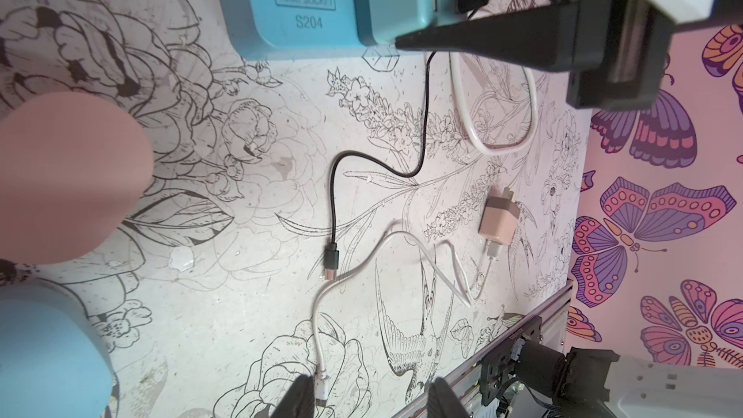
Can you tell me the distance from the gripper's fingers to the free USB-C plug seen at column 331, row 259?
11.7cm
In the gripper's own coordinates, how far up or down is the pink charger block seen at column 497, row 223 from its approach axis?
Down 6.1cm
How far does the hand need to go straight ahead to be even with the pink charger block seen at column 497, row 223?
23.8cm
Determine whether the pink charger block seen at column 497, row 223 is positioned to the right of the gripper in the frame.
Yes
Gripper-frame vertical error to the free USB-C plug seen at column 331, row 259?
Down 2.4cm
